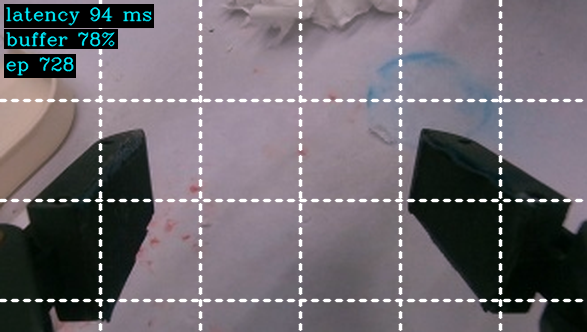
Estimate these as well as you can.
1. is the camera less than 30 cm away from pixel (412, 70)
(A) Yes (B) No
A
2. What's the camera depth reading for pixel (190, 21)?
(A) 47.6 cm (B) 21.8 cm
B
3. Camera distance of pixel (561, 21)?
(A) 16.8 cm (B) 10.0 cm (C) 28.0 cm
A
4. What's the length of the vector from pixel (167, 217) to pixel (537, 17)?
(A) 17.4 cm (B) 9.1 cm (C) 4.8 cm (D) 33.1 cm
A
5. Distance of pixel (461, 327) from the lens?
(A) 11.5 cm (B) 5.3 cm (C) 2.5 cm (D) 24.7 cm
A
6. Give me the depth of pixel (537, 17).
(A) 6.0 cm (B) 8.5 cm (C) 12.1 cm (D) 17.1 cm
D
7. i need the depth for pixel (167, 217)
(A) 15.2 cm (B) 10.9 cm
A
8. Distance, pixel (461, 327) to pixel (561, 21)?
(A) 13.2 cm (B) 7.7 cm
A
